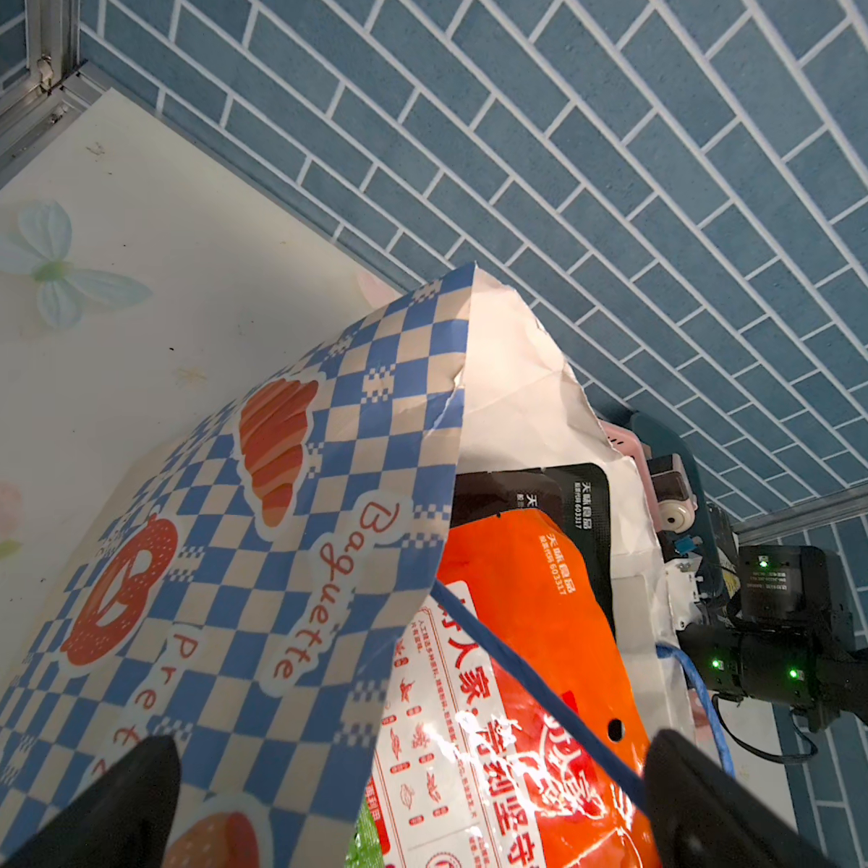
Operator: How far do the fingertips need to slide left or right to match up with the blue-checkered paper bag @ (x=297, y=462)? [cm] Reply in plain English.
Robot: 4.3 cm left, approximately.
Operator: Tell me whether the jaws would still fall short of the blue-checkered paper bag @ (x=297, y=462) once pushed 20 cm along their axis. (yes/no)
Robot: No.
